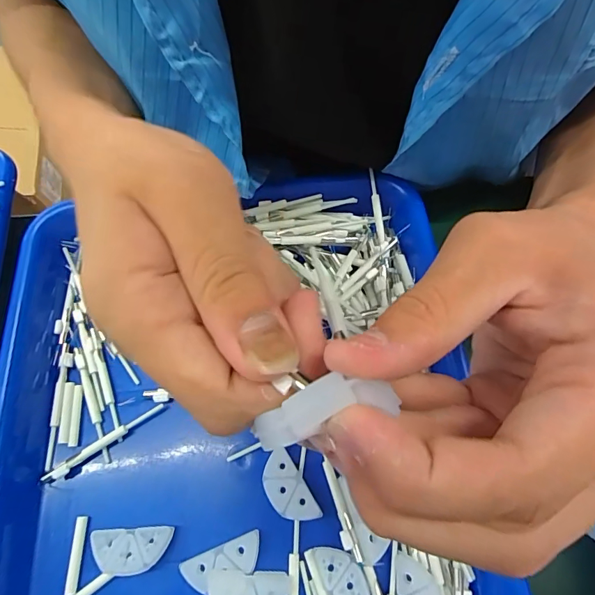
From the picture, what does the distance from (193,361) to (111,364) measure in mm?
163

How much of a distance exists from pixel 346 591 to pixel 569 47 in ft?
0.848

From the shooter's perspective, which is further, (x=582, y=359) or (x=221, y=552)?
(x=221, y=552)

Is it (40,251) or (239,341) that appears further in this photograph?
(40,251)

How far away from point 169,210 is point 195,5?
0.322 feet

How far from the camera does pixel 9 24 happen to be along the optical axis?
25.6 centimetres

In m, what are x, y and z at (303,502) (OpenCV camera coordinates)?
(0.003, 0.104, 0.213)

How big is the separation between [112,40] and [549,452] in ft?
0.698

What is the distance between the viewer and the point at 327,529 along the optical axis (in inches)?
8.29

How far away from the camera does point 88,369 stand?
0.803 feet

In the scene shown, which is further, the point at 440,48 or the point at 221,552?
the point at 221,552

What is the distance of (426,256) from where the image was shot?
0.253m

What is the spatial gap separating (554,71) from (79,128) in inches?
7.86

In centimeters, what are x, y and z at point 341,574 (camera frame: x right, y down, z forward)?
(2.1, 13.3, 20.1)

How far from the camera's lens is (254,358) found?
0.105m

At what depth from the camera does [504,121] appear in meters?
0.205

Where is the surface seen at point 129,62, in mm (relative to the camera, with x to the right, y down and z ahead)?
(-73, -103, 184)

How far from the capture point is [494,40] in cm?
15.4

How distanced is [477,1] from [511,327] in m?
0.115

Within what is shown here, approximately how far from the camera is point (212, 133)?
19.8 centimetres

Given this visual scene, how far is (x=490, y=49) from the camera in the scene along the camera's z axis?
0.517ft

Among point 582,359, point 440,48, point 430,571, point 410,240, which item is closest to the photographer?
point 582,359

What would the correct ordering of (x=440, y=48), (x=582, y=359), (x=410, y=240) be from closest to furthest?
(x=582, y=359), (x=440, y=48), (x=410, y=240)
